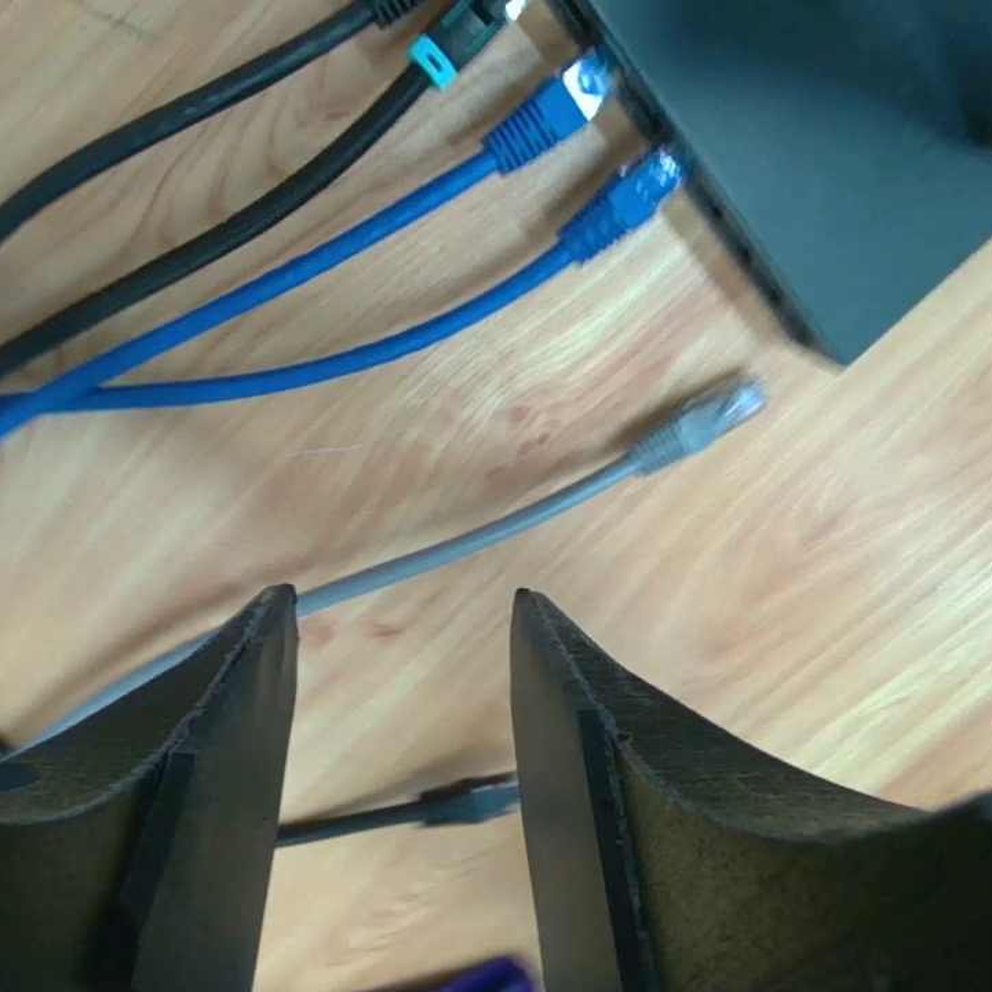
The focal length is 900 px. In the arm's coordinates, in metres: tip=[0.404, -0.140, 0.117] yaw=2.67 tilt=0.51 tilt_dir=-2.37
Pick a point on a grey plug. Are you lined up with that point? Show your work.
Grey plug: pixel (704, 427)
Where the gripper would land: (338, 426)
Gap right in the image ≈ 0.104 m
Gap up in the image ≈ -0.002 m
Image right, in the arm's axes = (cos(yaw), sin(yaw)) = (cos(2.67), sin(2.67)) = (-0.891, 0.454)
Image up, in the arm's axes = (-sin(yaw), cos(yaw)) = (-0.454, -0.891)
Move = gap right × image right + gap up × image up = 0.104 × (-0.891, 0.454) + (-0.002) × (-0.454, -0.891) = (-0.092, 0.049) m
New position = tip + move = (0.404, -0.140) + (-0.092, 0.049) = (0.312, -0.091) m
Length of the move = √((-0.092)² + 0.049²) = 0.104 m
Lined up (within 0.02 m)? 0.104 ≥ 0.02, so no
